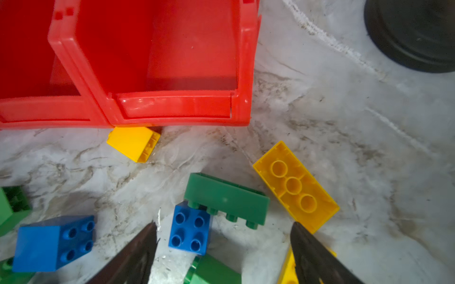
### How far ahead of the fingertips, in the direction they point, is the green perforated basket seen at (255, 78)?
I can't find the green perforated basket in this picture.

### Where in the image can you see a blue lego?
(190, 228)

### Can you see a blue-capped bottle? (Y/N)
N

